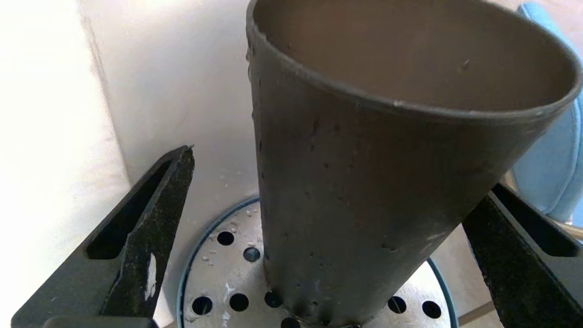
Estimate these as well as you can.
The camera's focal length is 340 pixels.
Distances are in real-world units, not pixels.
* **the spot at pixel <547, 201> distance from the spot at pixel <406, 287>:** 56.2 cm
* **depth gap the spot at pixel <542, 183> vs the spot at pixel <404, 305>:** 42.4 cm
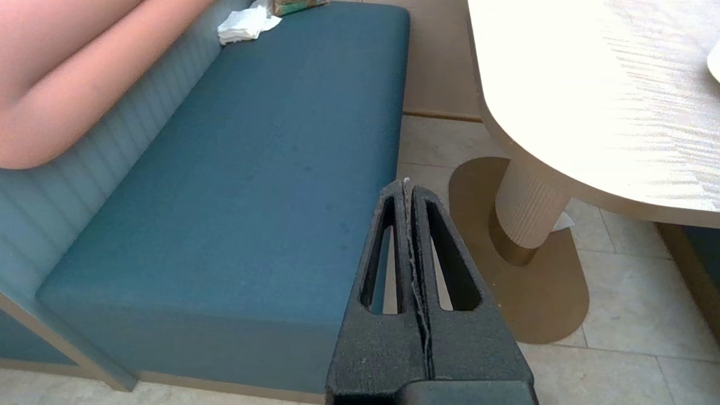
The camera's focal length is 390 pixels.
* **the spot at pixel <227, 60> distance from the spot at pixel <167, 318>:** 71.8 cm
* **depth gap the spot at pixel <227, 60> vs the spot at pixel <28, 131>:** 54.5 cm
